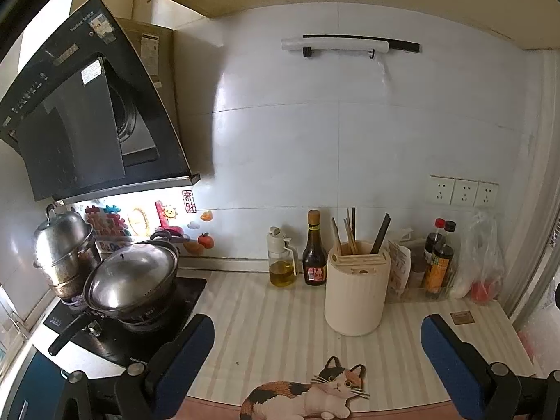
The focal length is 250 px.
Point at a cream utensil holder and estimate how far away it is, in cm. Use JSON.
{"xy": [356, 289], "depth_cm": 52.7}
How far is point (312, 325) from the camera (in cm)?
64.2
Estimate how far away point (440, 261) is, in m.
0.639
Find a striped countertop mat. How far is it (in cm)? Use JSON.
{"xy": [273, 332], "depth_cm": 62.1}
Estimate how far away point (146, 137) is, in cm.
49.4
